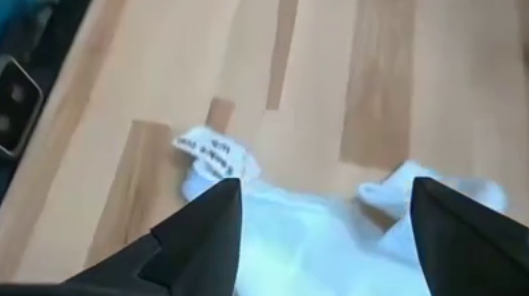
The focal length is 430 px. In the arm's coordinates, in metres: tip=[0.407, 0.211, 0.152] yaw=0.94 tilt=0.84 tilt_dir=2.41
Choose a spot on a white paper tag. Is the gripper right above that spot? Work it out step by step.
White paper tag: at (218, 153)
Spot straight below the gripper: (274, 276)
Gap right in the picture ≈ -0.034 m
Gap up in the picture ≈ 0.065 m
Picture right, in the arm's axes = (cos(yaw), sin(yaw)) = (cos(0.94), sin(0.94)) = (0.590, 0.808)
Picture up, in the arm's axes = (-sin(yaw), cos(yaw)) = (-0.808, 0.590)
Move = gap right × picture right + gap up × picture up = -0.034 × (0.590, 0.808) + 0.065 × (-0.808, 0.590) = (-0.073, 0.011) m
New position = tip + move = (0.407, 0.211) + (-0.073, 0.011) = (0.334, 0.222) m
Length of the move = √((-0.073)² + 0.011²) = 0.074 m
Lined up (within 0.02 m)? 0.074 ≥ 0.02, so no
